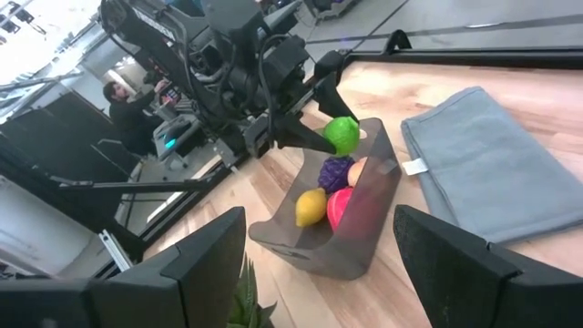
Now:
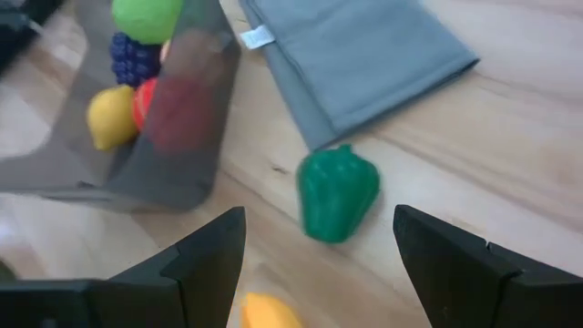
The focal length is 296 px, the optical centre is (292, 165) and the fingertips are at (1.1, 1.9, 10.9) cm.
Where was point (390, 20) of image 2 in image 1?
[525, 169]
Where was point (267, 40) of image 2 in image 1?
[422, 169]
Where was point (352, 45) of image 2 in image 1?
[491, 183]
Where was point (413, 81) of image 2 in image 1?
[542, 220]
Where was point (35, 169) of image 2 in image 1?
[266, 230]
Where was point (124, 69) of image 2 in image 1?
[325, 179]
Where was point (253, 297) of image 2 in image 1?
out of view
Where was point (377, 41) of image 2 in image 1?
[512, 184]
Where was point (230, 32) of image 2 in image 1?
[394, 160]
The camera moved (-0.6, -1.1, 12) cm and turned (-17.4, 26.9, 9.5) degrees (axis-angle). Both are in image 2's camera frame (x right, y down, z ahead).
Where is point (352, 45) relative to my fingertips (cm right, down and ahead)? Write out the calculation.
Same point in image 1: (491, 183)
Lens distortion: small
With the camera's turn undone = (491, 183) rotated by (17.4, -26.9, -9.5) degrees = (325, 77)
Shift in y = 77 - 45 = 32 px
Pixels from centre = 77 - 165 = -88 px
Depth = (focal length · move down - pixels from centre · move ahead) / shift = (296 · (-1.1) - (-88) · 12) / 32 = (-325.6 - (-1056)) / 32 = 730.4 / 32 = 22.8 cm
Right of the camera = (x - centre x) · depth / focal length = (352 - 292) · 22.8 / 296 = 4.6 cm
Down from the camera = (y - centre y) · depth / focal length = (45 - 165) · 22.8 / 296 = -9.2 cm
From the fingertips = (right, down, depth) - fingertips = (4.6, -9.2, 22.8) - (1.1, 1.9, 10.9) = (3.5, -11.1, 11.9) cm
Between the fingers? no
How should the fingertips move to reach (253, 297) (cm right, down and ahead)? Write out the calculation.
Same point in image 1: out of view, so can't triangulate
Estimated depth ≈ 16.9 cm
Right of the camera = (x - centre x) · depth / focal length = (253 - 292) · 16.9 / 296 = -2.2 cm
Down from the camera = (y - centre y) · depth / focal length = (297 - 165) · 16.9 / 296 = 7.5 cm
From the fingertips = (right, down, depth) - fingertips = (-2.2, 7.5, 16.9) - (1.1, 1.9, 10.9) = (-3.3, 5.6, 6.0) cm
Between the fingers? no
